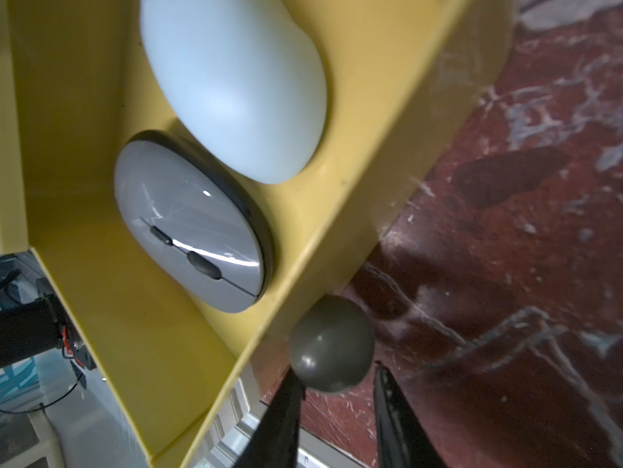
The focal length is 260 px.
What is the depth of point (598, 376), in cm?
7.6
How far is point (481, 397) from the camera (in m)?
0.10
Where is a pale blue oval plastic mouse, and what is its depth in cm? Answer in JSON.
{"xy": [234, 61], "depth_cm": 7.4}
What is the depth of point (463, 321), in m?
0.09
